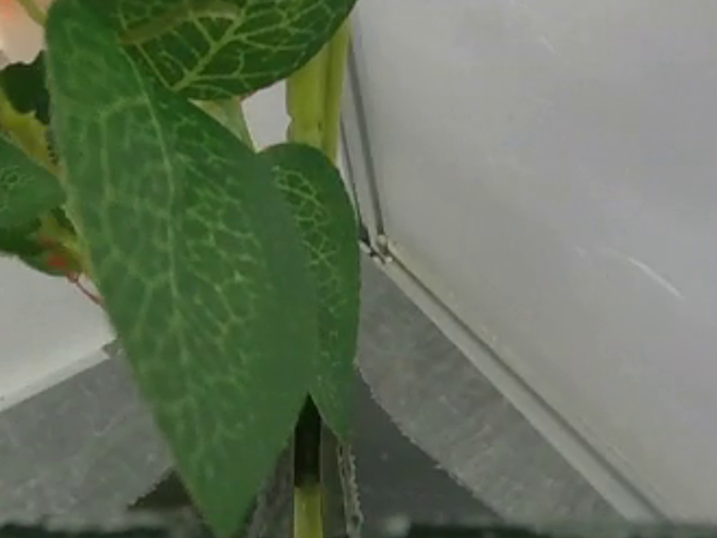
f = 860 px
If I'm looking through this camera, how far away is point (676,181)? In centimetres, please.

Close to 47.8 cm.

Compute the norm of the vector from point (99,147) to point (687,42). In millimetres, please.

Around 412 mm.

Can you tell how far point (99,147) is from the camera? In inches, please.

I'd say 2.9 in.

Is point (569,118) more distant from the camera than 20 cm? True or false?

true

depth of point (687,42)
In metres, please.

Point (687,42) sits about 0.426 m away.

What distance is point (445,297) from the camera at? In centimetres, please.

I'd say 78.3 cm.

